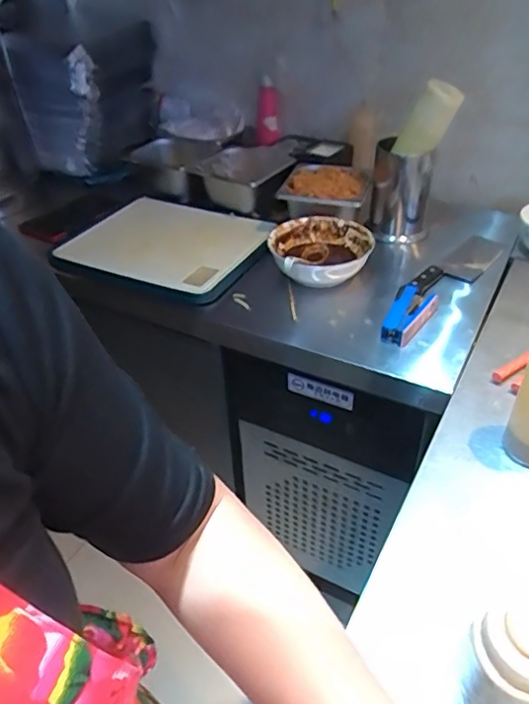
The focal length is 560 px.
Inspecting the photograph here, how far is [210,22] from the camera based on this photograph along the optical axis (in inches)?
46.13

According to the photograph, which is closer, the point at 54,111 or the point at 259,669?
the point at 259,669

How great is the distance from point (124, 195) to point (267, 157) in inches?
15.14

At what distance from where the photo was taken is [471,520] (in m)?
0.608

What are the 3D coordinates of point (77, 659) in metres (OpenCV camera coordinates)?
(-0.069, 0.114, 0.207)

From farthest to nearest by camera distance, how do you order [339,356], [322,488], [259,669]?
[322,488] → [339,356] → [259,669]

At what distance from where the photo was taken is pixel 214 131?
127.2 centimetres

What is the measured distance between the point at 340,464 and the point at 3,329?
80.8 centimetres

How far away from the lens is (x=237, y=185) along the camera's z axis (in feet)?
3.503

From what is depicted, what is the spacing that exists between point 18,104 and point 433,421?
1.039 meters

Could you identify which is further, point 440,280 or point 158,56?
point 158,56

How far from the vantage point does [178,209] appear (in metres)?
1.207

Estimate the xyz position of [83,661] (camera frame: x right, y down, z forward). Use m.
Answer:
(-0.068, 0.116, 0.209)

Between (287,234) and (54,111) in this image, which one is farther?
(54,111)

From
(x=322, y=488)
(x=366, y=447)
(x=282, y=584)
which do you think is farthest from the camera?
(x=322, y=488)

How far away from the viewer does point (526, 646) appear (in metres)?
0.338

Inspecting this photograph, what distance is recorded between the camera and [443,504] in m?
0.621

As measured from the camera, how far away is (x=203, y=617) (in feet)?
1.115

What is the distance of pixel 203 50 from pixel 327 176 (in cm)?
45.2

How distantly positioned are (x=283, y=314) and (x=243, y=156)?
0.401 m

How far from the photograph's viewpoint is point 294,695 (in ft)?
0.980

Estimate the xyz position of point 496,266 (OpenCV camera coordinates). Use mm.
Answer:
(413, -152, 995)

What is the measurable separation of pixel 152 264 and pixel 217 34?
0.515 m
